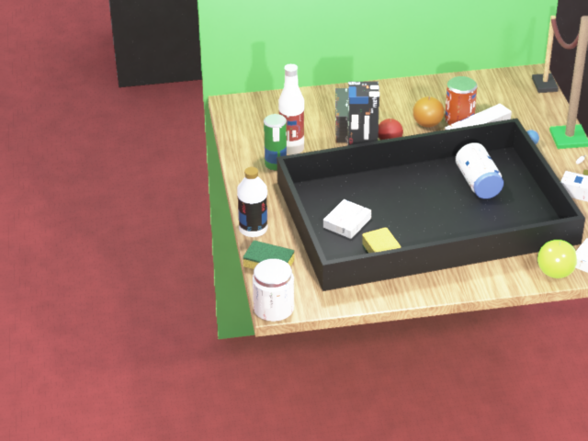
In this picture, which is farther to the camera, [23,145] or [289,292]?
[23,145]

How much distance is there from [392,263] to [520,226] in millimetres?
297

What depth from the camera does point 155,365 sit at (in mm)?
4027

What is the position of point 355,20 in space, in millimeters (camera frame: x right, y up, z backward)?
(154, 504, -3496)

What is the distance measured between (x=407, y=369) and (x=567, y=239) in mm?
1047

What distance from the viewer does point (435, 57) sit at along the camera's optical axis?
360.5 centimetres

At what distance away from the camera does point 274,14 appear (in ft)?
11.306

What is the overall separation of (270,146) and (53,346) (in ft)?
3.888

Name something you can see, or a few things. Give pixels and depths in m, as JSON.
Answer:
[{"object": "box", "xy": [347, 219], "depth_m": 3.128}]

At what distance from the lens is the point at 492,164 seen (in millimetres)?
3207

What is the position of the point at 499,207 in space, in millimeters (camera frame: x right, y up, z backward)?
(474, 31, -3195)

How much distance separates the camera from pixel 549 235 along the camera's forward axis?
10.011 feet

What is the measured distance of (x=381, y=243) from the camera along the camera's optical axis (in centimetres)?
304.3

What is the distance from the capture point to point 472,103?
3408mm

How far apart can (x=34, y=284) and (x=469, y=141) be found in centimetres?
161.3

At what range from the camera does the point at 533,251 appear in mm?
3068

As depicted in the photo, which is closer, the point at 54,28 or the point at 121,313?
the point at 121,313

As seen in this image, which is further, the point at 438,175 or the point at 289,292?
the point at 438,175
